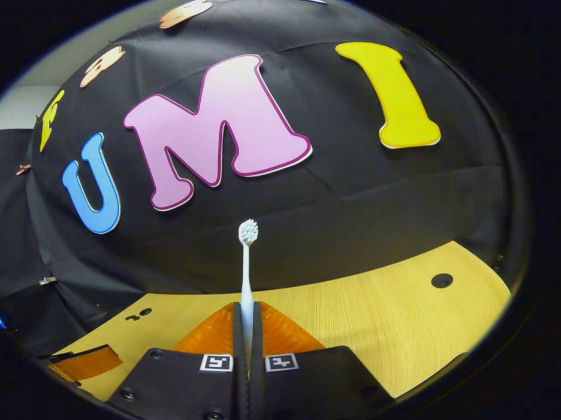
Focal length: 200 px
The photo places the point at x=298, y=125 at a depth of 0.31 m.
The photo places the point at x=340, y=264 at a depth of 0.41 m.
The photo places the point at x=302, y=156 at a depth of 0.33 m.
